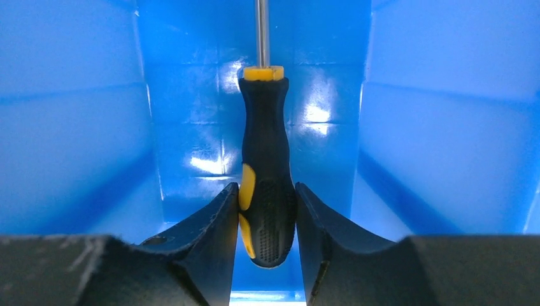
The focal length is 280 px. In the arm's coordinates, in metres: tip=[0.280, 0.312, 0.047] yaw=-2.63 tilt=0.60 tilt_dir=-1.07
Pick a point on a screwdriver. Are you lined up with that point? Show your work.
Screwdriver: at (267, 197)
Spot straight below the gripper: (269, 186)
Offset right in the picture: about -0.001 m
Offset up in the picture: about 0.004 m
Picture right, in the arm's axes = (cos(yaw), sin(yaw)) = (cos(-2.63), sin(-2.63)) = (-0.872, -0.490)
Picture up, in the arm's axes = (-sin(yaw), cos(yaw)) = (0.490, -0.872)
Move = offset right * picture right + offset up * picture up = -0.001 * (-0.872, -0.490) + 0.004 * (0.490, -0.872) = (0.003, -0.003) m
Target = tip + move = (0.280, 0.312) + (0.003, -0.003) = (0.283, 0.309) m
Distance to move = sqrt(0.003^2 + (-0.003)^2) = 0.004 m
Lined up (within 0.02 m)? 0.004 < 0.02, so yes
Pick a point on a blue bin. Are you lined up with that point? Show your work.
Blue bin: at (413, 71)
Spot straight below the gripper: (269, 186)
Offset right in the picture: about 0.058 m
Offset up in the picture: about 0.059 m
Picture right, in the arm's axes = (cos(yaw), sin(yaw)) = (cos(-2.63), sin(-2.63)) = (-0.872, -0.490)
Picture up, in the arm's axes = (-sin(yaw), cos(yaw)) = (0.490, -0.872)
Move = offset right * picture right + offset up * picture up = 0.058 * (-0.872, -0.490) + 0.059 * (0.490, -0.872) = (-0.022, -0.080) m
Target = tip + move = (0.280, 0.312) + (-0.022, -0.080) = (0.258, 0.232) m
Distance to move = sqrt((-0.022)^2 + (-0.080)^2) = 0.083 m
Lined up (within 0.02 m)? 0.083 >= 0.02, so no
